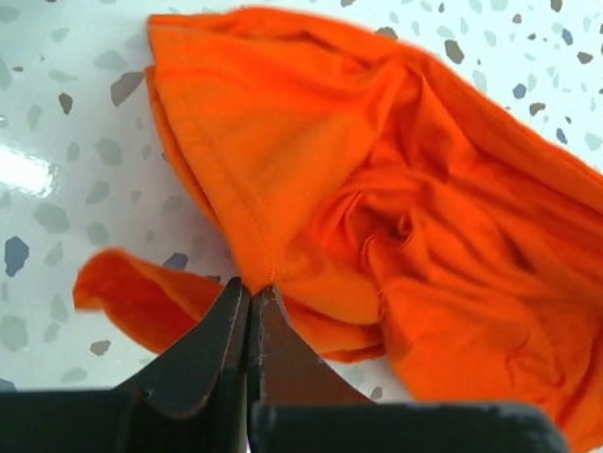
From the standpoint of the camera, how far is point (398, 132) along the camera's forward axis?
1.155 ft

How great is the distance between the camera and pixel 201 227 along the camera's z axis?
1.037ft

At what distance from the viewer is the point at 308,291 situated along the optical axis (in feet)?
0.978

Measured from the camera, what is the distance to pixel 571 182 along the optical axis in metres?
0.328

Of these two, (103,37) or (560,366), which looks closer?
(103,37)

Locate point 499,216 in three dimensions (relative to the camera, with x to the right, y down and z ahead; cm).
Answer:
(13.7, -0.8, 35.9)

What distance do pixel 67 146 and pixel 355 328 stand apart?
0.209 m

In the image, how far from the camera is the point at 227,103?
30.2cm

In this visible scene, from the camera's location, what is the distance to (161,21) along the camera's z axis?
0.999 feet

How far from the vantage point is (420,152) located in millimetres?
353

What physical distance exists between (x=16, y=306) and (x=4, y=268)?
0.071ft

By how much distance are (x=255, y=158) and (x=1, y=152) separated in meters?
0.141

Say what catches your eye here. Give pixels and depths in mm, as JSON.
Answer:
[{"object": "shirt", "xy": [377, 189], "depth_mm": 341}]

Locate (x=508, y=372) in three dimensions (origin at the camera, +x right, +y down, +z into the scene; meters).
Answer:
(0.155, 0.109, 0.390)

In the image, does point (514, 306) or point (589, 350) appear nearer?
point (514, 306)

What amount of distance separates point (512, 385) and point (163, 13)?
14.21 inches

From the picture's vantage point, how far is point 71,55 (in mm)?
289

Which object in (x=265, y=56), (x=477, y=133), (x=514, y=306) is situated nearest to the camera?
(x=265, y=56)
